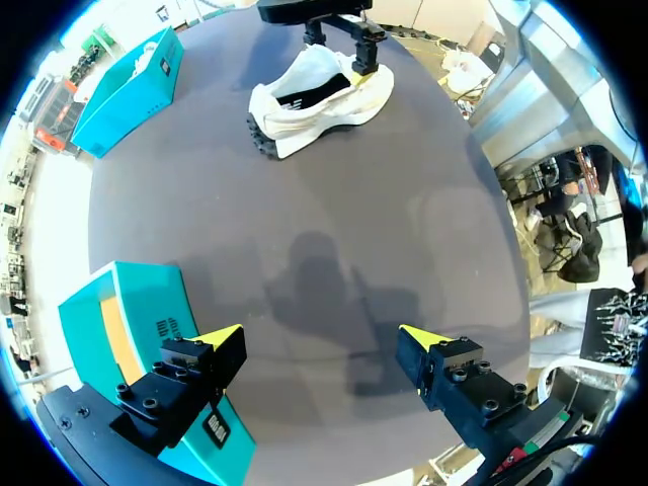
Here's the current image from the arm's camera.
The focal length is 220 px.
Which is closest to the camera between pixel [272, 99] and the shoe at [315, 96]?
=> Pixel [272, 99] is the nearer one.
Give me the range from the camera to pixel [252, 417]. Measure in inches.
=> Close to 10.6 inches.
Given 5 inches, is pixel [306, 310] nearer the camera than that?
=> no
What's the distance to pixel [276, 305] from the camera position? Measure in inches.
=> It's roughly 11.6 inches from the lens.
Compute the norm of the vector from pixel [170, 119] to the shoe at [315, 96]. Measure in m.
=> Around 0.340 meters.
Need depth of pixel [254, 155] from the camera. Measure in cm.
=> Approximately 32.0 centimeters.
